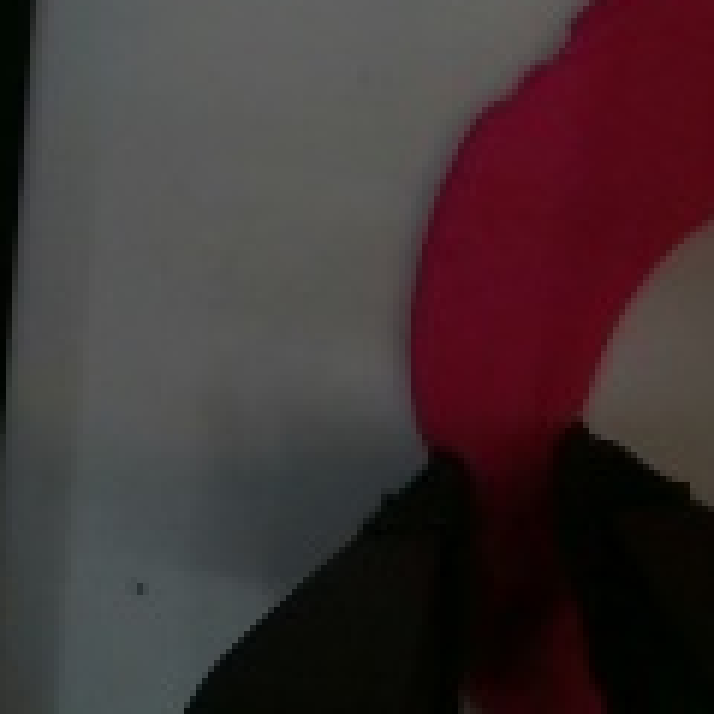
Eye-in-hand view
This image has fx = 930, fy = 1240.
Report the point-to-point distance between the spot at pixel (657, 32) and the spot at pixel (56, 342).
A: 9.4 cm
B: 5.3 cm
A: 9.4 cm
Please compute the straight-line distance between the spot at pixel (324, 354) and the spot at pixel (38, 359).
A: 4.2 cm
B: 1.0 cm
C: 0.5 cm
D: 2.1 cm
A: 4.2 cm
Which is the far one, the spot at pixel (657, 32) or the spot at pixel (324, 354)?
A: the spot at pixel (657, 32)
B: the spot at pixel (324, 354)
B: the spot at pixel (324, 354)
